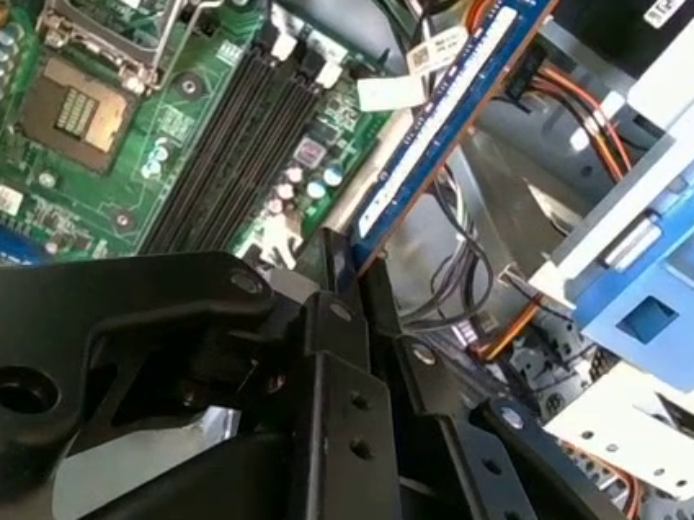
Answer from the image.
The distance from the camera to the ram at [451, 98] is 14.0cm.
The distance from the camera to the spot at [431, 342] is 30.1cm.
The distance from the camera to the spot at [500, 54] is 13.2cm.
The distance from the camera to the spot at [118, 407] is 9.5cm.
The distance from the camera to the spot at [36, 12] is 25.9cm.
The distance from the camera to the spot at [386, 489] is 7.6cm.
